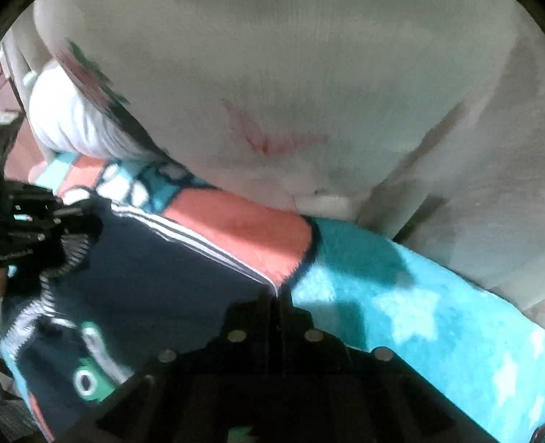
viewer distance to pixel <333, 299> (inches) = 5.9
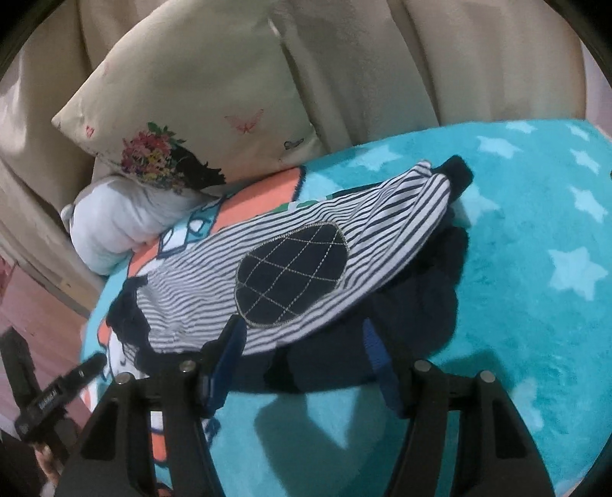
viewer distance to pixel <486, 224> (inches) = 5.6
